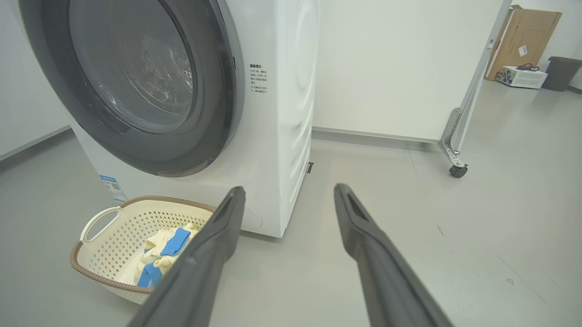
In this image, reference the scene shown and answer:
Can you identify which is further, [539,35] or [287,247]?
[539,35]

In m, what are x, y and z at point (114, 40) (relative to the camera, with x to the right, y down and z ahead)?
(-0.373, -0.263, 0.464)

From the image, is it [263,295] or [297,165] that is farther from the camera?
[297,165]

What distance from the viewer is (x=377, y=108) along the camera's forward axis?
1.001m

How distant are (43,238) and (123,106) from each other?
52.2 cm

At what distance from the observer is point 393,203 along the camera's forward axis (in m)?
0.788

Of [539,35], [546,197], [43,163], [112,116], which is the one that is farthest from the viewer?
[539,35]

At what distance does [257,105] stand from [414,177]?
771 millimetres

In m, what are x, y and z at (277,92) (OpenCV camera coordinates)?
(-0.023, -0.124, 0.392)

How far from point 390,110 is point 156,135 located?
90.6cm

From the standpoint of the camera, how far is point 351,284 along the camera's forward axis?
0.549 m

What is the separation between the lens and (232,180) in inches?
21.25

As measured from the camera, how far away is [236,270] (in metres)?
0.577

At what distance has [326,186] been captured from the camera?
2.809 feet

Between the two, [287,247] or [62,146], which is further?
[62,146]

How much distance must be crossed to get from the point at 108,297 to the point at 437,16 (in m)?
1.299

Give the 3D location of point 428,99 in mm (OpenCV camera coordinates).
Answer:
(580, -271, 943)

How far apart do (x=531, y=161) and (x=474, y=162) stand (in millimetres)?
290

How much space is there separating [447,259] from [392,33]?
78.6 cm

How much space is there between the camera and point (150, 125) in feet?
1.754

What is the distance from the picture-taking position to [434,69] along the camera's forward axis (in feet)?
2.884

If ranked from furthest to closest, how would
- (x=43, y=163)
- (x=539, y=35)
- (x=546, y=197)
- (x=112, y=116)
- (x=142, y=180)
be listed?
(x=539, y=35) → (x=43, y=163) → (x=546, y=197) → (x=142, y=180) → (x=112, y=116)

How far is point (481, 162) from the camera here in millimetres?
1002
